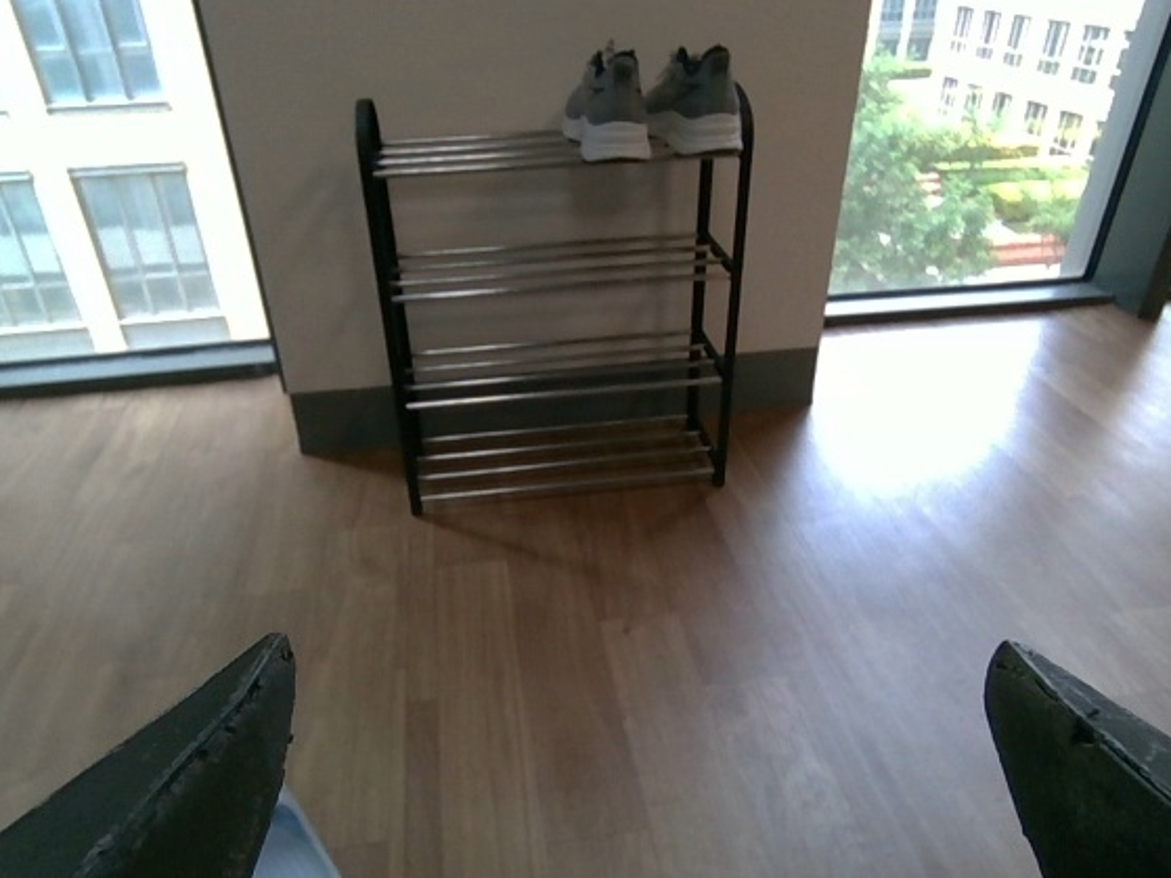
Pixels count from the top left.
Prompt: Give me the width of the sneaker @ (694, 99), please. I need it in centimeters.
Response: about 10.1 centimeters

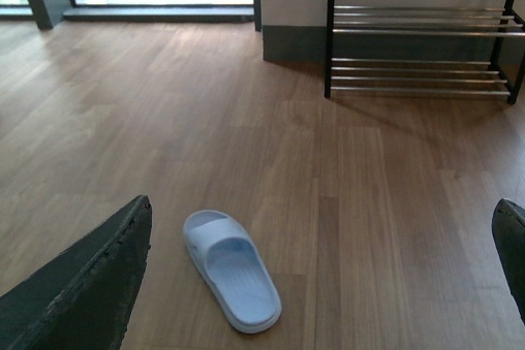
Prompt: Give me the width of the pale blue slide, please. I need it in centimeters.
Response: about 9.1 centimeters

